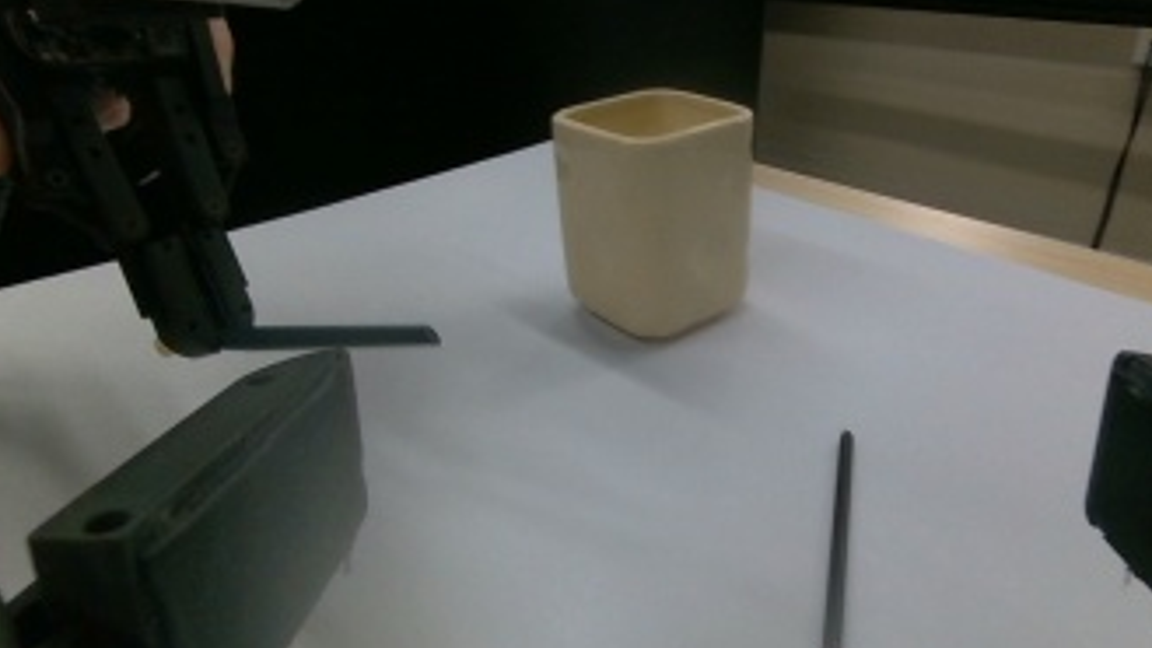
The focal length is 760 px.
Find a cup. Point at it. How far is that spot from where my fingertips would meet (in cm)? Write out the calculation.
Where the fingertips would meet: pixel (713, 368), depth ≈ 11.2 cm
Cup: pixel (653, 211), depth ≈ 35.9 cm
Forward = object depth − fingertip depth = 35.9 − 11.2 = 24.7 cm
Right of the fingertips ≈ -0.9 cm
Down from the fingertips ≈ -5.9 cm
Straight-line distance = √(forward² + right² + down²) = √(24.7² + (-0.9)² + (-5.9)²) = 25.4 cm
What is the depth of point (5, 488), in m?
0.319
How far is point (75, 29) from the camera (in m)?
0.219
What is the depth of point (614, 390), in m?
0.364
